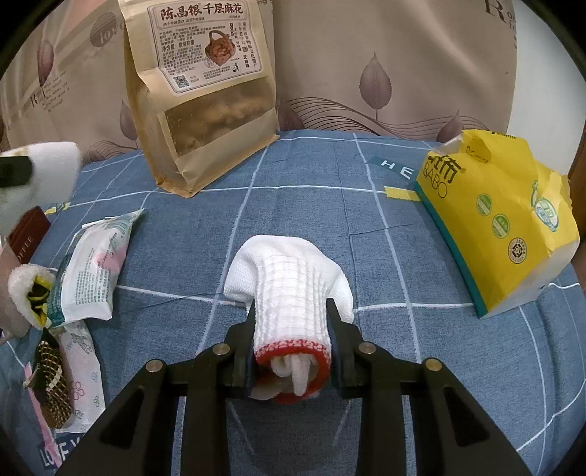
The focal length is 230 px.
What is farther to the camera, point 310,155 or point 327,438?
point 310,155

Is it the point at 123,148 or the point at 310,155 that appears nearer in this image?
the point at 310,155

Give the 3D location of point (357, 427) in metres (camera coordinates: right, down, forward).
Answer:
(0.033, 0.091, 0.085)

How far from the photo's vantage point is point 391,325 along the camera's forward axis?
0.12 m

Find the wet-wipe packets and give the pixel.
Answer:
(92, 267)

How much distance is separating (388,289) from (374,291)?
0.033 feet

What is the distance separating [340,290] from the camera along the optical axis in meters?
0.12

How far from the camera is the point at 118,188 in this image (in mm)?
248

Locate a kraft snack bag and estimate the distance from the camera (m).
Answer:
(205, 103), 0.178 m

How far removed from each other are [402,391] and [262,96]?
0.31 metres

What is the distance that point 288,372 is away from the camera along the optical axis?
7.5 centimetres

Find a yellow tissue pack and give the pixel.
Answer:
[502,223]

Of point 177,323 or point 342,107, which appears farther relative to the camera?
point 342,107

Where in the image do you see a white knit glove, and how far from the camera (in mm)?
(289,286), 95 mm

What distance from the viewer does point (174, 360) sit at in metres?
0.11

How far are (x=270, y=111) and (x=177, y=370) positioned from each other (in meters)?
0.30

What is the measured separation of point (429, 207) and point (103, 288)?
0.921 feet

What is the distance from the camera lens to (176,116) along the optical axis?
0.16 meters

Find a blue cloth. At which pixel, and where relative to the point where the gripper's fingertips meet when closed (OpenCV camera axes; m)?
(300, 220), offset (0.006, -0.059, 0.054)

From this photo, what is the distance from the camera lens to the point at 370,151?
264 millimetres

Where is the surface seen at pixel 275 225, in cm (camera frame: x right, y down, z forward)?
(-1.3, -1.8, 18.0)

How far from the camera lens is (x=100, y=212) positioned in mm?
213
